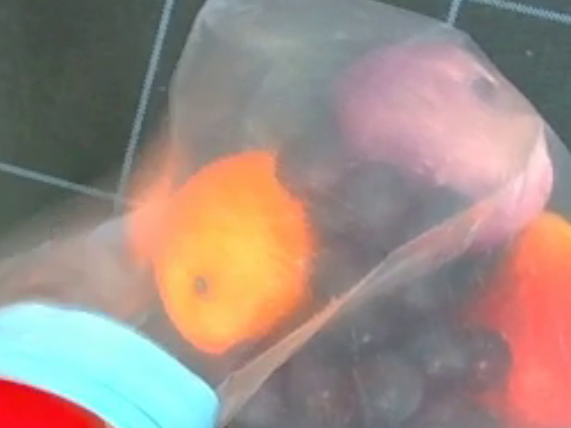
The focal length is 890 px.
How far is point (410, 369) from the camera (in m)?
0.330
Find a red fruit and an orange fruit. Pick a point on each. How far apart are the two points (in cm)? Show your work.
Red fruit: at (538, 301), depth ≈ 32.9 cm
Orange fruit: at (233, 249), depth ≈ 31.6 cm
Gap across the image ≈ 11.5 cm
Depth gap = 32.9 - 31.6 = 1.3 cm
Straight-line distance = √(gap across the image² + depth gap²) = √(11.5² + 1.3²) = 11.6 cm
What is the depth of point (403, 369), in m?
0.330
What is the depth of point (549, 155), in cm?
32.6
